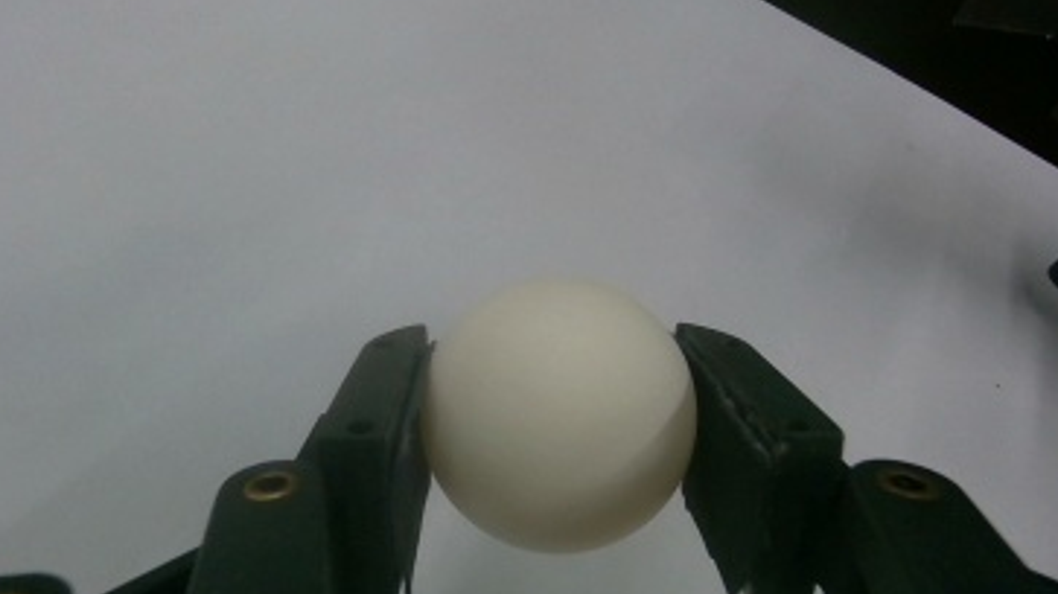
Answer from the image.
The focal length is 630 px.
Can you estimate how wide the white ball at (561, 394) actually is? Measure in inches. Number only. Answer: 1.3
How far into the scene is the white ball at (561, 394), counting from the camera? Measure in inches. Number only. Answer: 2.8
